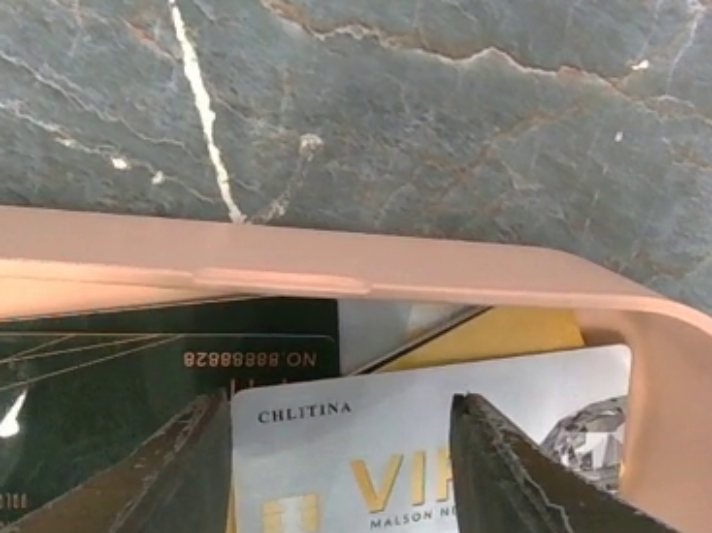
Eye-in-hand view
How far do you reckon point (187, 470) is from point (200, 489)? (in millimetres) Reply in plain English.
About 9 millimeters, straight-line.

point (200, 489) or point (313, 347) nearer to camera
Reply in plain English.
Point (200, 489), I think.

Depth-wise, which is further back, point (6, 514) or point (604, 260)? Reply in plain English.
That would be point (604, 260).

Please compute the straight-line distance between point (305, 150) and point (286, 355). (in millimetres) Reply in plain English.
Close to 39 millimeters.

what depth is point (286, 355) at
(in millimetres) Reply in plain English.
Depth: 159 millimeters.

